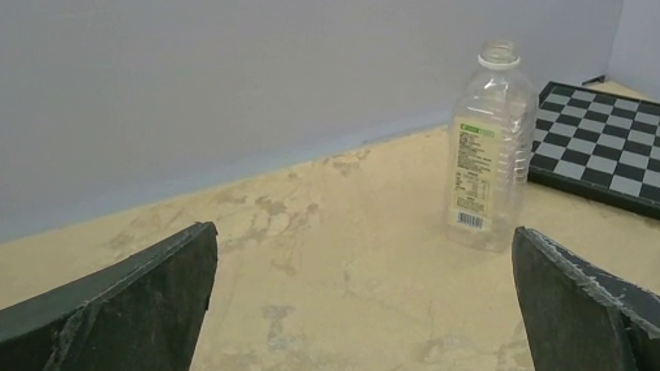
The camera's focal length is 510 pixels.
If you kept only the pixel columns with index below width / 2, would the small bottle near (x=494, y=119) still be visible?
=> No.
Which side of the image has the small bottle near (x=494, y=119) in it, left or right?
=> Right.
